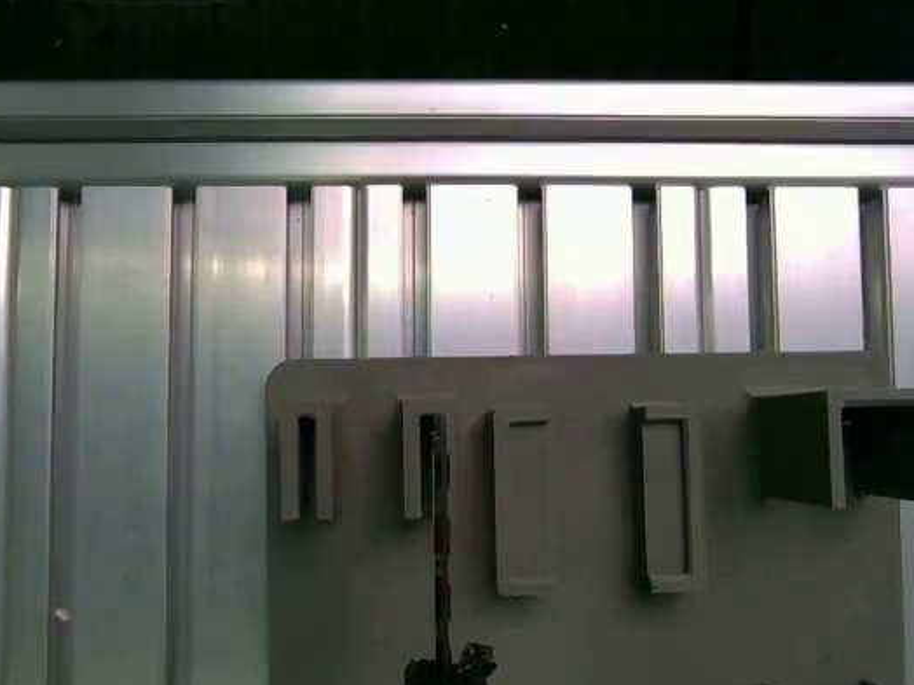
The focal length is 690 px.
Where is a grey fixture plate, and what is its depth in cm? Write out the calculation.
Position in the image: (609, 659)
Edge pixels: (268, 574), (898, 567)
Size in pixels = sqrt((898 - 268)^2 + (574 - 567)^2) = 630 px
Real size ≈ 20.8 cm
Distance = focal length * real size / size in pixels = 690 * 20.8 / 630 = 22.8 cm
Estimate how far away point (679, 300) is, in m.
0.23
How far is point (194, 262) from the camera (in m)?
0.23
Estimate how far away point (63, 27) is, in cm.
105.1
